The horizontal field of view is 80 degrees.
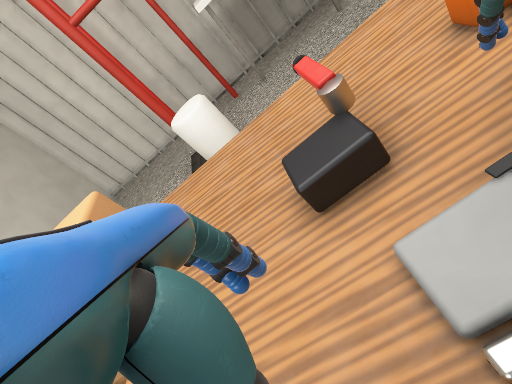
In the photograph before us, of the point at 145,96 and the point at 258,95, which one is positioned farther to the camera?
the point at 258,95

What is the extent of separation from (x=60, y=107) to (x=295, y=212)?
12.310 feet

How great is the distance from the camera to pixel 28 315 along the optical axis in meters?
0.053

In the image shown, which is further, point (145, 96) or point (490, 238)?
point (145, 96)

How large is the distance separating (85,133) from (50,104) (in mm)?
435

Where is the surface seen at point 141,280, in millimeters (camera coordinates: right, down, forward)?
(-30, 23, 80)

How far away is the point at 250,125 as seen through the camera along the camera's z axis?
2.473 feet

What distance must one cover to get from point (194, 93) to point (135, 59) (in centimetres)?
68.9

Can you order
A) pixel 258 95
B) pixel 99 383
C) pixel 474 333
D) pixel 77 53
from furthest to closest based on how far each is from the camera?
pixel 77 53, pixel 258 95, pixel 474 333, pixel 99 383

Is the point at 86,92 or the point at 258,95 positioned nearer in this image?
the point at 258,95

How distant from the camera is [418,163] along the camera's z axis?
36.7cm

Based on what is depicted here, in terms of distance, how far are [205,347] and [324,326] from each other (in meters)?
0.278

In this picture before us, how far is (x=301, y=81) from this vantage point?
28.04 inches

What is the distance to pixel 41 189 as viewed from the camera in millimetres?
3178

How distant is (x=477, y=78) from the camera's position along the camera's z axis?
1.262 ft

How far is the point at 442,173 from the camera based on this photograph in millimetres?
339

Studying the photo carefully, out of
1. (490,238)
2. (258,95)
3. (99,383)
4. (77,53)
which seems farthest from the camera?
(77,53)

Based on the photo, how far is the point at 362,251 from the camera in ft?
1.137

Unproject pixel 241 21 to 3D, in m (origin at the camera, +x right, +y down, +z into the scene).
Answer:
(-0.152, -1.791, 3.211)

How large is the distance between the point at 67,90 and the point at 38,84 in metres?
0.267

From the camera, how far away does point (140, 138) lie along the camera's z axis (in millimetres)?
3703

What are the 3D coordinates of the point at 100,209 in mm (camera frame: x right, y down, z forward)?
(-455, 51, 895)

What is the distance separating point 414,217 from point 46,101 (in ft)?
12.965
